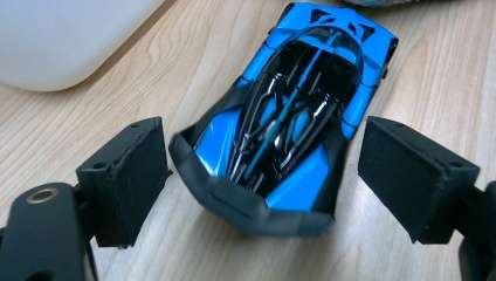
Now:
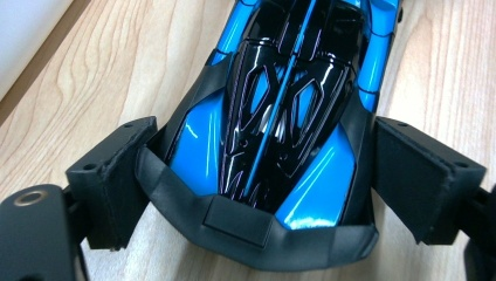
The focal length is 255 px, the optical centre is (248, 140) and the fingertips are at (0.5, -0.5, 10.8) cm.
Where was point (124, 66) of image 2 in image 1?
[197, 47]
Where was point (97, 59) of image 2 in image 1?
[179, 38]
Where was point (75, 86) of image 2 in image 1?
[161, 54]
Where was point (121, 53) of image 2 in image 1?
[196, 37]
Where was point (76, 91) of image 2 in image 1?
[162, 58]
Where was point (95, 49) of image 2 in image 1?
[177, 32]
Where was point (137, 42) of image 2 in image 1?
[209, 32]
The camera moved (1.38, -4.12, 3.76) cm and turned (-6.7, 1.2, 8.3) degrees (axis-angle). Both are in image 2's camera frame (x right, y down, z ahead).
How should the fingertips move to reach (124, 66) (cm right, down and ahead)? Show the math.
Match in image 1: (197, 47)
Lens distortion: small
Corrected for the turn = (197, 47) rotated by (6.7, -1.2, -8.3) degrees = (173, 20)
Parallax in x = 173 − 124 = 49 px
Pixels from centre = 173 − 248 = -75 px
Depth = (focal length × move right − pixels from centre × move ahead) ÷ parallax = (255 × 1.38 − (-75) × 3.76) ÷ 49 = (351.9 − (-282)) ÷ 49 = 633.9 ÷ 49 = 12.9 cm
Right of the camera = (x − centre x) × depth ÷ focal length = (124 − 248) × 12.9 ÷ 255 = -6.3 cm
Down from the camera = (y − centre y) × depth ÷ focal length = (66 − 140) × 12.9 ÷ 255 = -3.7 cm
From the fingertips = (right, down, depth) − fingertips = (-6.3, -3.7, 12.9) − (0.5, -0.5, 10.8) = (-6.8, -3.2, 2.1) cm
If I closed now, would that point be between the fingertips? no
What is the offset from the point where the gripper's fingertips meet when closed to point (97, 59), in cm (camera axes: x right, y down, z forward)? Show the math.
Match in image 1: (179, 38)
Lens distortion: small
Corrected for the turn = (179, 38) rotated by (6.7, -1.2, -8.3) degrees = (152, 13)
Parallax in x = 152 − 97 = 55 px
Pixels from centre = 152 − 248 = -96 px
Depth = (focal length × move right − pixels from centre × move ahead) ÷ parallax = (255 × 1.38 − (-96) × 3.76) ÷ 55 = (351.9 − (-360.96)) ÷ 55 = 712.86 ÷ 55 = 13.0 cm
Right of the camera = (x − centre x) × depth ÷ focal length = (97 − 248) × 13.0 ÷ 255 = -7.7 cm
Down from the camera = (y − centre y) × depth ÷ focal length = (59 − 140) × 13.0 ÷ 255 = -4.1 cm
From the fingertips = (right, down, depth) − fingertips = (-7.7, -4.1, 13.0) − (0.5, -0.5, 10.8) = (-8.2, -3.6, 2.2) cm
If I closed now, would that point be between the fingertips? no
